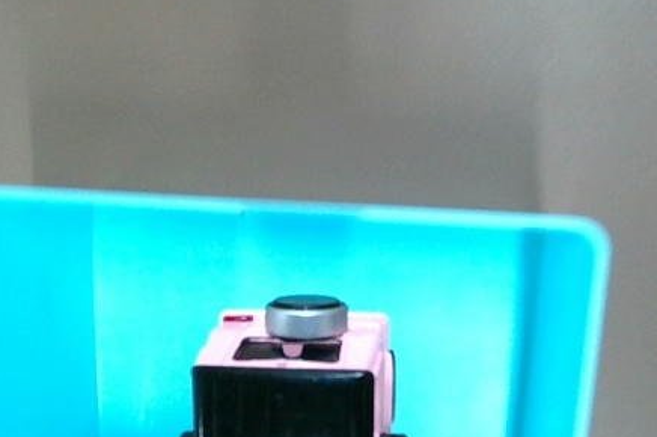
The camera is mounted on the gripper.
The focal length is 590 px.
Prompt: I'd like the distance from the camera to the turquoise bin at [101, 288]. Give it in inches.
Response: 15 in

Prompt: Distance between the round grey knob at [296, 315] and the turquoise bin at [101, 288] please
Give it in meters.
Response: 0.29 m

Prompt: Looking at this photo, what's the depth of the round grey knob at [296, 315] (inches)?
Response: 6 in

